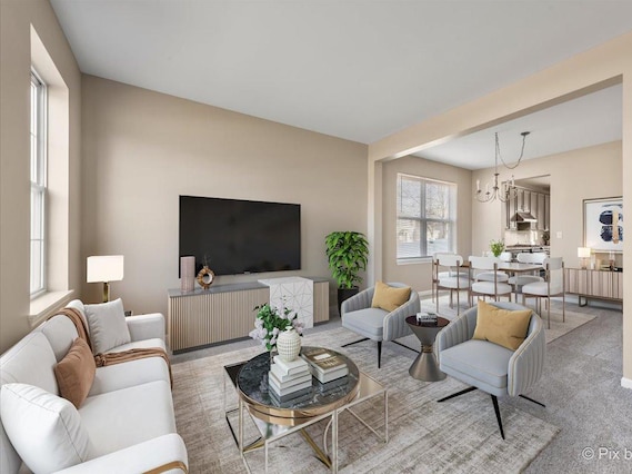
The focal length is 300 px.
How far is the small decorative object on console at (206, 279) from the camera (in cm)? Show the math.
Edge pixels: (212, 270), (199, 286)
Real span ≈ 24.9 cm
Apparent span = √((212 − 199)² + (286 − 270)²) = 21 px
Depth = focal length × real span ÷ apparent span = 300 × 24.9 ÷ 21 = 355.7 cm
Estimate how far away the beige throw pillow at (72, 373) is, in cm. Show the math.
Edge pixels: (91, 350), (58, 395)
Real span ≈ 29.3 cm
Apparent span = √((91 − 58)² + (395 − 350)²) = 56 px
Depth = focal length × real span ÷ apparent span = 300 × 29.3 ÷ 56 = 157.0 cm
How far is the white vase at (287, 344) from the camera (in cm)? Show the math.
Edge pixels: (288, 328), (288, 361)
Real span ≈ 20.9 cm
Apparent span = 361 − 328 = 33 px
Depth = focal length × real span ÷ apparent span = 300 × 20.9 ÷ 33 = 190.0 cm
